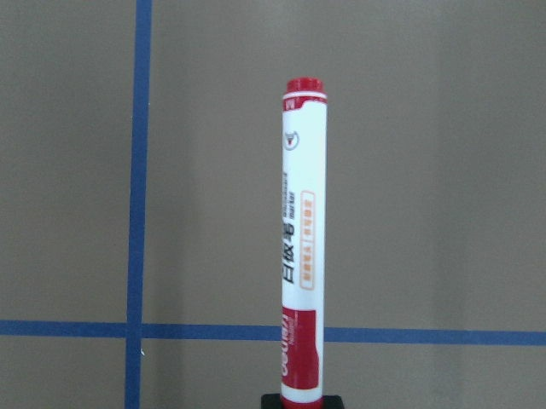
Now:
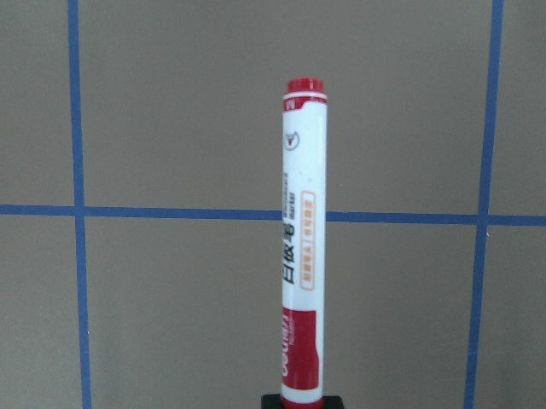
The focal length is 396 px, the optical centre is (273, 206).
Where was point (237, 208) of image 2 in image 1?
out of view
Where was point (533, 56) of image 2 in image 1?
[199, 94]
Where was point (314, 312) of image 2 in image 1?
moved
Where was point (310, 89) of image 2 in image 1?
moved
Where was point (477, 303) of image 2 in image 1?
out of view
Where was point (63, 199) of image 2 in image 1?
out of view
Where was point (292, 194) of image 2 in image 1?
moved
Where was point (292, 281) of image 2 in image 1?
moved
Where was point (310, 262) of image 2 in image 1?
moved
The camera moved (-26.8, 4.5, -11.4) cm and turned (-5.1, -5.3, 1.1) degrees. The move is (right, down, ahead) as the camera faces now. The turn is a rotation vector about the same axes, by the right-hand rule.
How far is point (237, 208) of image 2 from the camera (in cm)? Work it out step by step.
Same point in image 1: out of view, so can't triangulate
Depth by eye: about 39.4 cm
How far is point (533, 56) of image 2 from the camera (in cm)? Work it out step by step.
Same point in image 1: (199, 94)
Lens distortion: small
With the camera's turn undone = (199, 94) rotated by (5.1, 5.3, -1.1) degrees = (232, 58)
Shift in x = 232 - 533 = -301 px
Pixels from centre = 232 - 273 = -41 px
Depth = (focal length * move right - pixels from centre * move ahead) / shift = (396 * (-26.8) - (-41) * (-11.4)) / (-301) = (-10612.8 - 467.4) / (-301) = -11080.2 / (-301) = 36.8 cm
